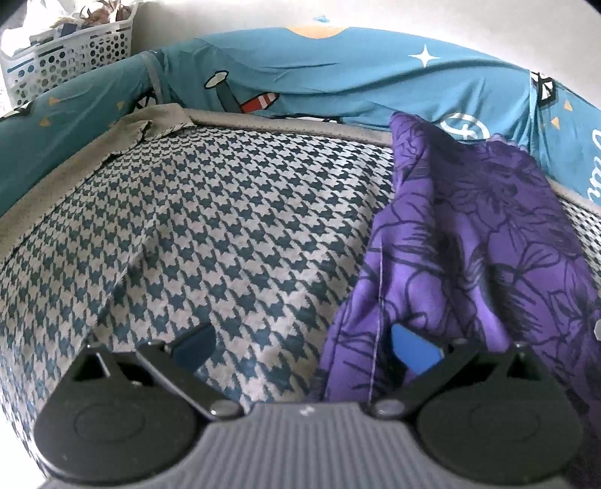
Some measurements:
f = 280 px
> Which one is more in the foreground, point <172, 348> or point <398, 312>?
Point <172, 348>.
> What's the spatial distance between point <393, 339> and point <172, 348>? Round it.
10 cm.
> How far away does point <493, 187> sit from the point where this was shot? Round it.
21 cm.
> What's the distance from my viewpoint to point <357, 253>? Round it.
22 cm.
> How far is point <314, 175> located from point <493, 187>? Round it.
18 cm.
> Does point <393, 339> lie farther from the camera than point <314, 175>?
No.
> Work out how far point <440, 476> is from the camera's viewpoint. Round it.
4 cm.
